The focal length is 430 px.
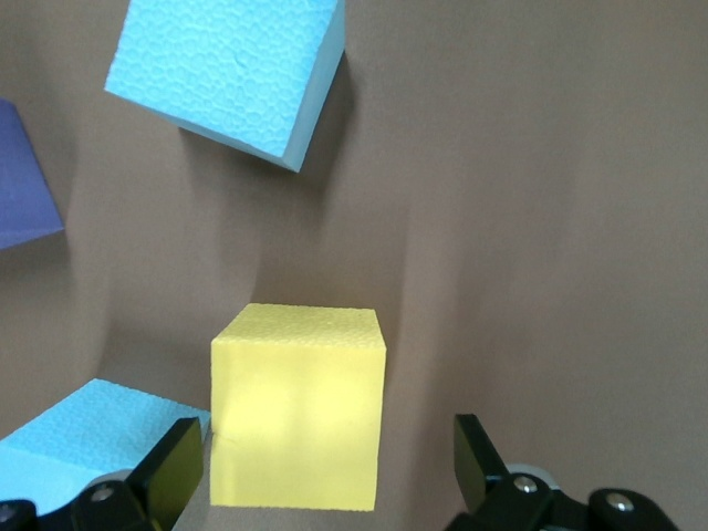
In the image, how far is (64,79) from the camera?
0.19m

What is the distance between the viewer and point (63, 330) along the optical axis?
204 millimetres

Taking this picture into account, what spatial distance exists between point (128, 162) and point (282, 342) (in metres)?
0.12

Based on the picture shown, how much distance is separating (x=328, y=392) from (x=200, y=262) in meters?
0.10

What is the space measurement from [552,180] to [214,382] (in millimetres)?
170

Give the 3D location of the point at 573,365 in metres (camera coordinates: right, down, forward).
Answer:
(0.109, 0.049, 0.214)

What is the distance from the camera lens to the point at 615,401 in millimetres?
218

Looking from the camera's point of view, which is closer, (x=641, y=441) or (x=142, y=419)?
(x=142, y=419)

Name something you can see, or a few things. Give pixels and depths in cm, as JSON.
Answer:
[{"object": "yellow block", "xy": [297, 405], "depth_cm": 14.5}]

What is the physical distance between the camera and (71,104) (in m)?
0.19

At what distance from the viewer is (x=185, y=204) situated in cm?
19.7

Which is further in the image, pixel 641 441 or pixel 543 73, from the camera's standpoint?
pixel 641 441

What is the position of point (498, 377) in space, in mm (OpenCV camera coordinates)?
(71, 55, 213)

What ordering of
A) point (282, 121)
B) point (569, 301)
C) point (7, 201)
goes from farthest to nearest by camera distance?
point (569, 301)
point (7, 201)
point (282, 121)

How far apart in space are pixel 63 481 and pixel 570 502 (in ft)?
0.54

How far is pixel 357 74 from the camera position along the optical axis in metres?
0.19

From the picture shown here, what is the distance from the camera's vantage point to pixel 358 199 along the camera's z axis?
0.20m

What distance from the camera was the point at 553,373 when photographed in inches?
8.43
